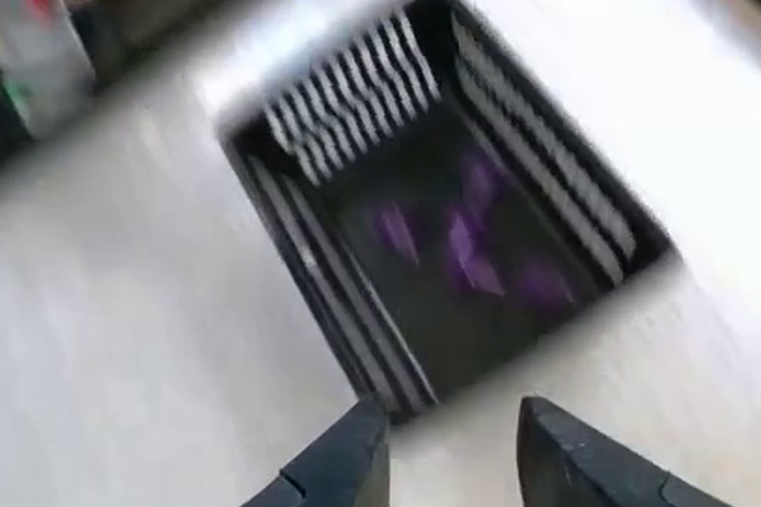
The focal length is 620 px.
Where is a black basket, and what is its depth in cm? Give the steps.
Location: (457, 222)
Opposite edges: (334, 54), (531, 343)
Size in pixels = √((531 - 334)² + (343 - 54)²) = 350 px
True size ≈ 14.2 cm
Distance from the camera = focal length × true size / size in pixels = 620 × 14.2 / 350 = 25.2 cm
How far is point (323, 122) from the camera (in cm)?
26.8
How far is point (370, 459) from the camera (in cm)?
8.0
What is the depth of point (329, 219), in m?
0.286
